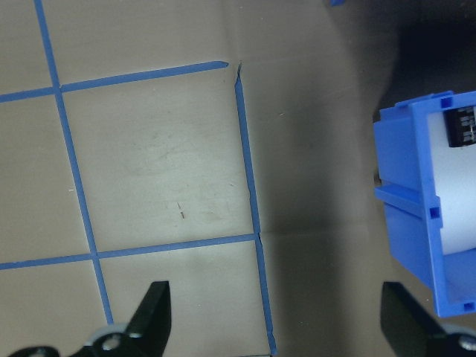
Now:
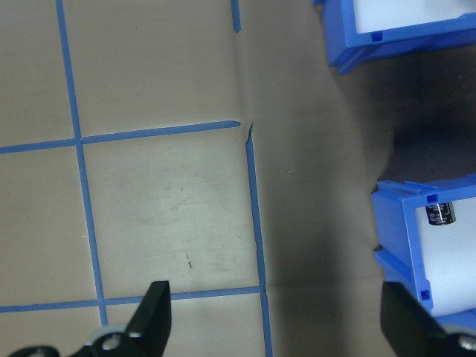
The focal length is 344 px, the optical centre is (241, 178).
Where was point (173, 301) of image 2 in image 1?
[167, 252]
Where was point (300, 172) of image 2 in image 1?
[292, 115]
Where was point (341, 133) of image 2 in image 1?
[335, 71]
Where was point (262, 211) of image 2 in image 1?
[255, 157]
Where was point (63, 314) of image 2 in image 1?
[57, 269]
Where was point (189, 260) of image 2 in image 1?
[181, 210]
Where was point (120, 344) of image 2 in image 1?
on the gripper
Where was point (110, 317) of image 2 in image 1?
[105, 271]
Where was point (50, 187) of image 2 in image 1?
[31, 140]
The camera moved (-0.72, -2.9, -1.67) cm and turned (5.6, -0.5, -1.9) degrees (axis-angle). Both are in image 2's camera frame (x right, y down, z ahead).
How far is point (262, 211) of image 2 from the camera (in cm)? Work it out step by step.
In image 1: (255, 157)
Lens distortion: small
Corrected for the turn = (255, 157) rotated by (-5.6, 0.5, 1.9) degrees = (258, 191)
Shift in y = 191 - 211 = -20 px
Pixels from centre = 191 - 178 = 13 px
Depth = (focal length * move down - pixels from centre * move ahead) / shift = (344 * (-2.9) - 13 * (-1.67)) / (-20) = (-997.6 - (-21.71)) / (-20) = -975.89 / (-20) = 48.8 cm
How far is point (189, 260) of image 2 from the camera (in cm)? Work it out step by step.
In image 1: (181, 210)
Lens distortion: small
Corrected for the turn = (181, 210) rotated by (-5.6, 0.5, 1.9) degrees = (182, 242)
Shift in y = 242 - 260 = -18 px
Pixels from centre = 242 - 178 = 64 px
Depth = (focal length * move down - pixels from centre * move ahead) / shift = (344 * (-2.9) - 64 * (-1.67)) / (-18) = (-997.6 - (-106.88)) / (-18) = -890.72 / (-18) = 49.5 cm
